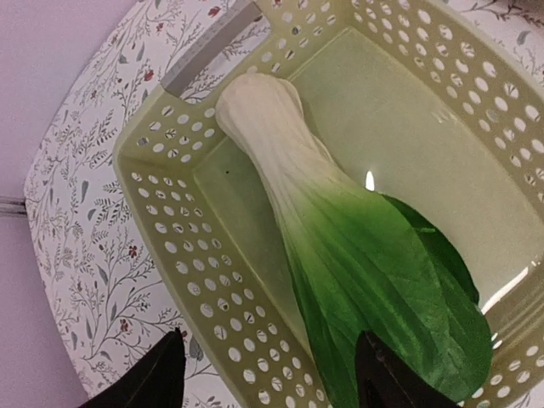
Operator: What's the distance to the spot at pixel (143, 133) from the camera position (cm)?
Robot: 18 centimetres
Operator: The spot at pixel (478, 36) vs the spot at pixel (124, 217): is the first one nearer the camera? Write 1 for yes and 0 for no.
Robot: 1
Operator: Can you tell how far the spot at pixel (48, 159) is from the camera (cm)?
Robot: 40 centimetres
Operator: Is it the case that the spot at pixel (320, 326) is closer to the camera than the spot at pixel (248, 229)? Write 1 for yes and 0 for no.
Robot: 1
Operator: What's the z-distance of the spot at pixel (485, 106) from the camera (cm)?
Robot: 13 centimetres
